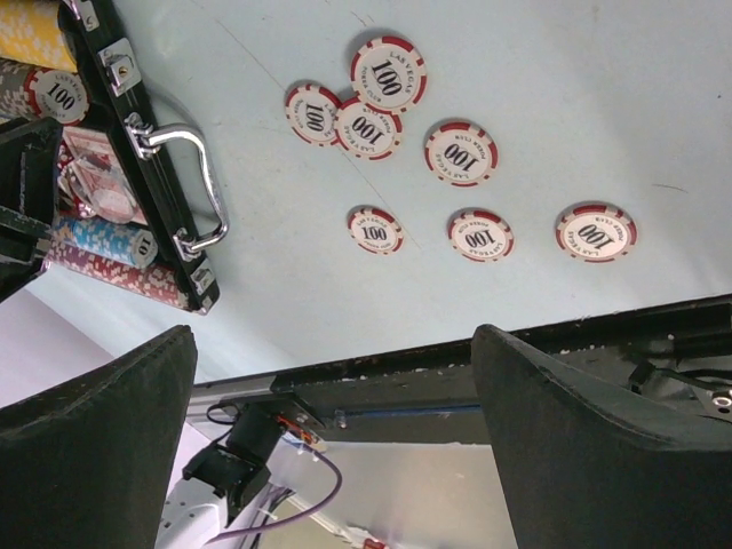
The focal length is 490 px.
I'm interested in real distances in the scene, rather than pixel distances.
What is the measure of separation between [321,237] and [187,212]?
0.389 feet

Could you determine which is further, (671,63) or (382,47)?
(382,47)

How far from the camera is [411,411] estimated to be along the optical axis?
51.5 cm

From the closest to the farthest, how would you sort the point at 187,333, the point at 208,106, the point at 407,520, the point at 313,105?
the point at 187,333, the point at 313,105, the point at 208,106, the point at 407,520

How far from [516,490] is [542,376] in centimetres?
3.3

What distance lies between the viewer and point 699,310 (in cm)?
29.7

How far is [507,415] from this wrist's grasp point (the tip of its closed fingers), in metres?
0.055

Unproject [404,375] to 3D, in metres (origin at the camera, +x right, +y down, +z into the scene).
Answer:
(0.035, 0.096, 0.469)

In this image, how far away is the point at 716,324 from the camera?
0.297 m

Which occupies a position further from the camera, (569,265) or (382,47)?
(569,265)

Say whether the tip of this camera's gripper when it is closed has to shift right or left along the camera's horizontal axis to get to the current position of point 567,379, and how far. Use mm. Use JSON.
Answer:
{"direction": "right", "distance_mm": 50}

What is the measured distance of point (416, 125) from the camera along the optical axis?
27.5 cm

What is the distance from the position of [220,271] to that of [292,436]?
34.5 cm

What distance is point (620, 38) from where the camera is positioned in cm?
21.0

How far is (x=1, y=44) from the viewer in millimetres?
289

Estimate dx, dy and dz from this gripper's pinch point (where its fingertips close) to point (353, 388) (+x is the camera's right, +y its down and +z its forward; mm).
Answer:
(-3, 104, 382)

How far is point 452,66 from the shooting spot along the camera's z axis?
9.62 inches

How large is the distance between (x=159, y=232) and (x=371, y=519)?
2.326 ft

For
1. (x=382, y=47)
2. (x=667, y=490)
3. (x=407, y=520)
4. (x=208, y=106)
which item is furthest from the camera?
(x=407, y=520)

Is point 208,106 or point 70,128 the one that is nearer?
point 208,106

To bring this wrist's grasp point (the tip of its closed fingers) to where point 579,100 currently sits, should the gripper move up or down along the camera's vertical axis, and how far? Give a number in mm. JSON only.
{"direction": "up", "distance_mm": 99}

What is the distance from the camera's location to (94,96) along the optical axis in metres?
0.293

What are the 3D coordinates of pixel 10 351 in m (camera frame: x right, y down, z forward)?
(-0.558, 0.121, 0.731)

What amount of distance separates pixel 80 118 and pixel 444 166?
0.262m

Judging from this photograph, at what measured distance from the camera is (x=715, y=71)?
8.15 inches

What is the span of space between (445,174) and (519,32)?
0.283 ft

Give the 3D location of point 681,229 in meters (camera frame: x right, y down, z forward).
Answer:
(0.161, -0.023, 0.262)
